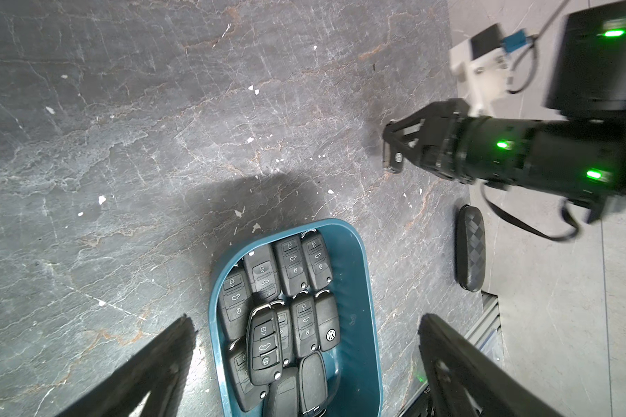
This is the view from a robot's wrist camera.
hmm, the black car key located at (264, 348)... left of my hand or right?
left
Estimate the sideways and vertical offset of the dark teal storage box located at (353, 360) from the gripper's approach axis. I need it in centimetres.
5.8 to the right; 21.3 down
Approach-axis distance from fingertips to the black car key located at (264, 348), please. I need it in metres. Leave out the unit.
0.076
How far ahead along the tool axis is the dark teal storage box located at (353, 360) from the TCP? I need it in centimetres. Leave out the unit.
11.5
